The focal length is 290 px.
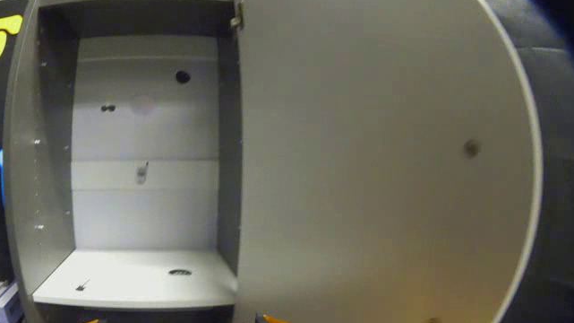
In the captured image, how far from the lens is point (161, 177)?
1.968 ft

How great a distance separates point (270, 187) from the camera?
34.5 cm

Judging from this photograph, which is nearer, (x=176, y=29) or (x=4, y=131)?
(x=4, y=131)

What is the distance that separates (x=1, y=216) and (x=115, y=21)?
0.766 m

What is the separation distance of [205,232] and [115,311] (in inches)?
13.39

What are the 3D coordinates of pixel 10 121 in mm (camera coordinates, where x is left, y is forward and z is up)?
(356, 246, 80)

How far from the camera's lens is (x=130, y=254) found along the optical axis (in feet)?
1.682

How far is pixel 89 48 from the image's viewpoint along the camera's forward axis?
532 millimetres

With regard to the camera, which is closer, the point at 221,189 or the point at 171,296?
the point at 171,296

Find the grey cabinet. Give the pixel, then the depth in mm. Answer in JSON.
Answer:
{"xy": [141, 279], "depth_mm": 394}

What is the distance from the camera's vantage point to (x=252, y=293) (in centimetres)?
35.1

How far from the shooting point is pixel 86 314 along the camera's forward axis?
478 mm

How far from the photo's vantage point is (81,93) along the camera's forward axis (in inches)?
20.65

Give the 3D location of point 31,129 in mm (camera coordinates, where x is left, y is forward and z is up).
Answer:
(385, 312, 74)

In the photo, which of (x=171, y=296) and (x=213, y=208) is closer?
(x=171, y=296)

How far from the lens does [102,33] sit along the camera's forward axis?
1.723 ft

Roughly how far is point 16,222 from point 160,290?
25.2 centimetres

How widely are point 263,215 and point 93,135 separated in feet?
1.526
